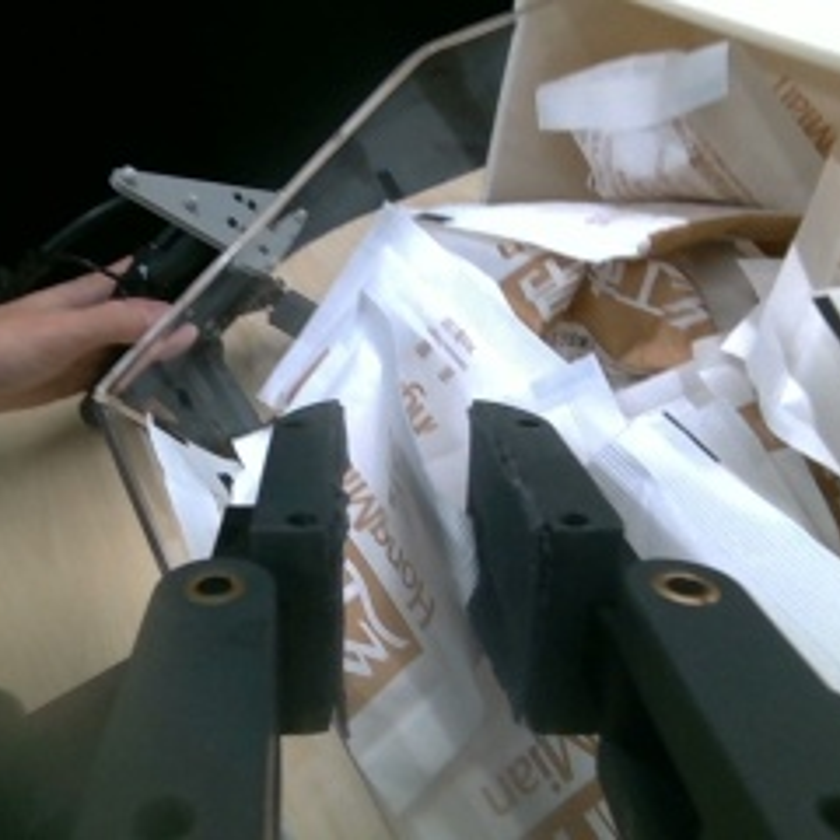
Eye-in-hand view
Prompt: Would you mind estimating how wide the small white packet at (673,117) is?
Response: ~2.4 cm.

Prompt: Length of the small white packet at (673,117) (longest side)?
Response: ~4.9 cm.

